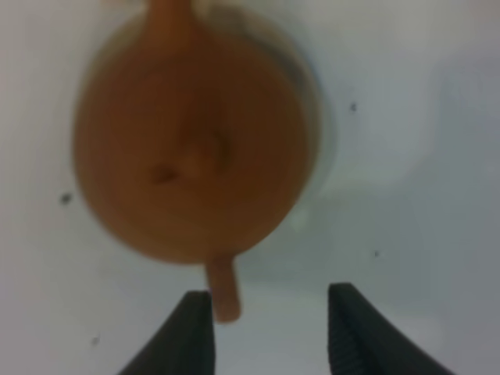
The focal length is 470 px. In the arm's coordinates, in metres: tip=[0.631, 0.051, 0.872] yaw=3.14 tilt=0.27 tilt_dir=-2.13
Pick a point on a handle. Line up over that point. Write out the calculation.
Handle: pixel (221, 276)
Spot straight below the gripper: (231, 242)
Error right in the image ≈ -0.003 m
Error up in the image ≈ -0.015 m
Image right, in the arm's axes = (cos(yaw), sin(yaw)) = (cos(3.14), sin(3.14)) = (-1.000, 0.002)
Image up, in the arm's axes = (-sin(yaw), cos(yaw)) = (-0.002, -1.000)
Move = error right × image right + error up × image up = -0.003 × (-1.000, 0.002) + (-0.015) × (-0.002, -1.000) = (0.003, 0.015) m
New position = tip + move = (0.631, 0.051) + (0.003, 0.015) = (0.634, 0.066) m
Distance to move = √(0.003² + 0.015²) = 0.015 m
Lined up already (within 0.02 m)? 0.015 < 0.02, so yes
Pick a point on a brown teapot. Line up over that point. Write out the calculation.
Brown teapot: pixel (191, 151)
Spot straight below the gripper: (231, 242)
Error right in the image ≈ -0.015 m
Error up in the image ≈ 0.034 m
Image right, in the arm's axes = (cos(yaw), sin(yaw)) = (cos(3.14), sin(3.14)) = (-1.000, 0.002)
Image up, in the arm's axes = (-sin(yaw), cos(yaw)) = (-0.002, -1.000)
Move = error right × image right + error up × image up = -0.015 × (-1.000, 0.002) + 0.034 × (-0.002, -1.000) = (0.015, -0.034) m
New position = tip + move = (0.631, 0.051) + (0.015, -0.034) = (0.646, 0.017) m
Distance to move = √(0.015² + (-0.034)²) = 0.037 m
Lined up already (within 0.02 m)? 0.037 ≥ 0.02, so no
